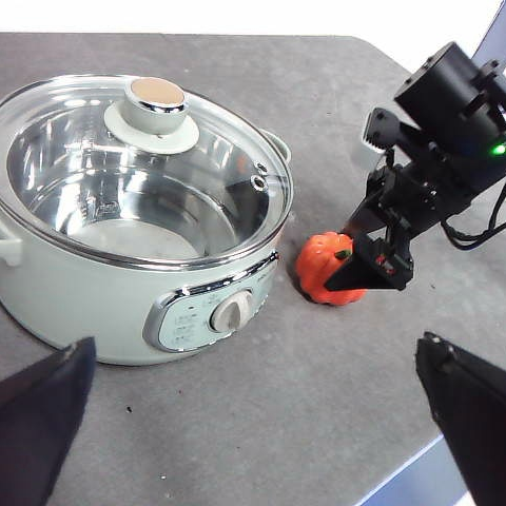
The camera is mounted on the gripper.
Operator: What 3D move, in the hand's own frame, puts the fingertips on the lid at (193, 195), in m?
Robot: The TCP reaches the lid at (193, 195) after a tool-frame translation of 0.07 m to the left, 0.04 m down and 0.36 m forward.
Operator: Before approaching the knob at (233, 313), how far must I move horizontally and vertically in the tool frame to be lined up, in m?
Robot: The alignment correction needed for the knob at (233, 313) in the gripper's own frame is 0.02 m to the left and 0.10 m down.
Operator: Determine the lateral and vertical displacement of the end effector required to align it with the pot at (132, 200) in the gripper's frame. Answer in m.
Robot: The alignment correction needed for the pot at (132, 200) in the gripper's frame is 0.13 m to the left and 0.05 m down.
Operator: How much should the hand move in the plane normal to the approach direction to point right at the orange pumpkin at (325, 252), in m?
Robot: Go 0.07 m to the right and 0.10 m down.
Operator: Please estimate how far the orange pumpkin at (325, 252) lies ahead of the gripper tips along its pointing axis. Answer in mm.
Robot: Approx. 355 mm.
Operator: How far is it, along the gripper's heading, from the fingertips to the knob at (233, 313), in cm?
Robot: The knob at (233, 313): 21 cm.
